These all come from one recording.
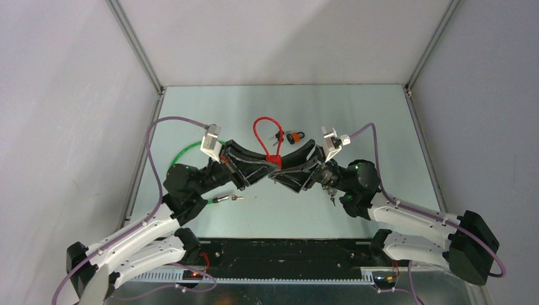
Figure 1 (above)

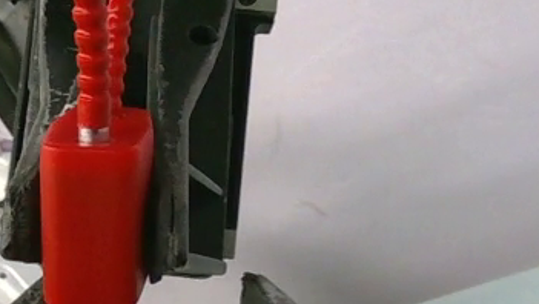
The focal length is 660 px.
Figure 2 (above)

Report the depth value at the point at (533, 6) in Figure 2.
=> 72 centimeters
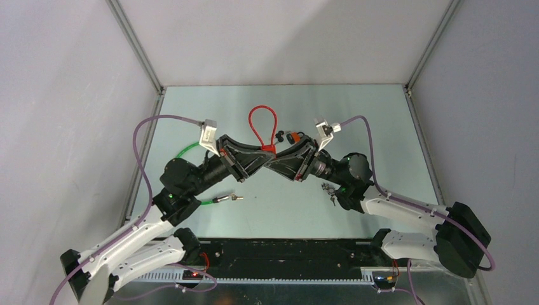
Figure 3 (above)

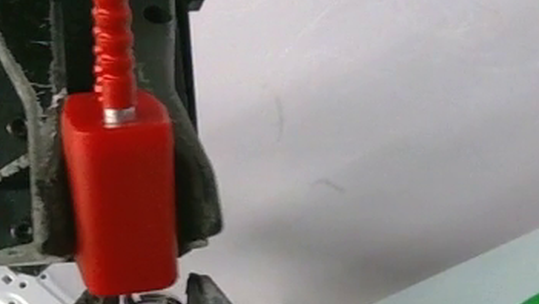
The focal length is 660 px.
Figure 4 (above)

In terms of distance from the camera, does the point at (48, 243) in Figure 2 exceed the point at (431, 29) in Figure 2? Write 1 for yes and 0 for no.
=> 0
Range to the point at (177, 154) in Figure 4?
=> 12 centimeters
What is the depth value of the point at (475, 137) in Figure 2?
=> 76 centimeters
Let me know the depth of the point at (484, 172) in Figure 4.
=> 76 centimeters
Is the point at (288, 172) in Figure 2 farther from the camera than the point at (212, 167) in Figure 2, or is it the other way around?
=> The point at (288, 172) in Figure 2
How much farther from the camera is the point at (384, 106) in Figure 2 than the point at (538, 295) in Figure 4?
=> 12 centimeters
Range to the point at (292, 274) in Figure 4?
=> 79 centimeters
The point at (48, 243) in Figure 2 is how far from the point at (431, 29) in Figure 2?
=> 65 centimeters
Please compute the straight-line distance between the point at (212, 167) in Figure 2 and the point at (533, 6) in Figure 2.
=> 61 centimeters
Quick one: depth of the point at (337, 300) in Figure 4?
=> 80 centimeters
